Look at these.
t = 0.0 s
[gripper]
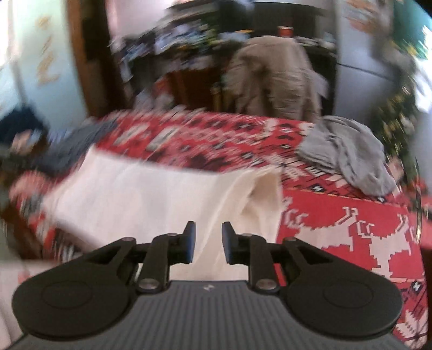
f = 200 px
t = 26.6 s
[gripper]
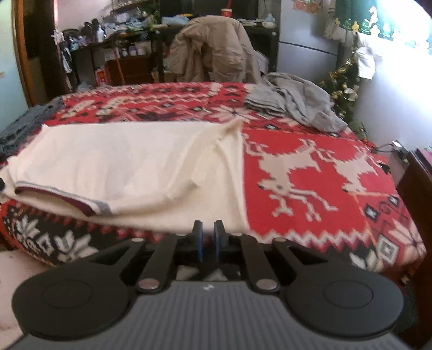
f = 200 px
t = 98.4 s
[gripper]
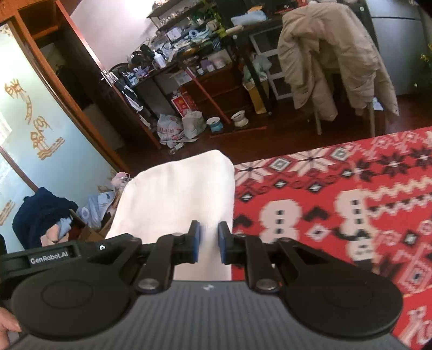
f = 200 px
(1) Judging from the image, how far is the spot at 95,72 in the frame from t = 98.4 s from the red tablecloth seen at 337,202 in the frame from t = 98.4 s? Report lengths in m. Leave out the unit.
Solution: 2.14
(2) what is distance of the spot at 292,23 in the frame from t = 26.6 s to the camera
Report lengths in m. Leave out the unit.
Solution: 1.05
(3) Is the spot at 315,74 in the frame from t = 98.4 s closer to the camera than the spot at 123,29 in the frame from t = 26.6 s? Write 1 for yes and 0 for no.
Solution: 1
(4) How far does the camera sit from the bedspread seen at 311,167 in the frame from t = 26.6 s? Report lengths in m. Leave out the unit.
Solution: 0.24
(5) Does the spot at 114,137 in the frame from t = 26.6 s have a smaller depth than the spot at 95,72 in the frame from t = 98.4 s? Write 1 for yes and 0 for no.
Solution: 1
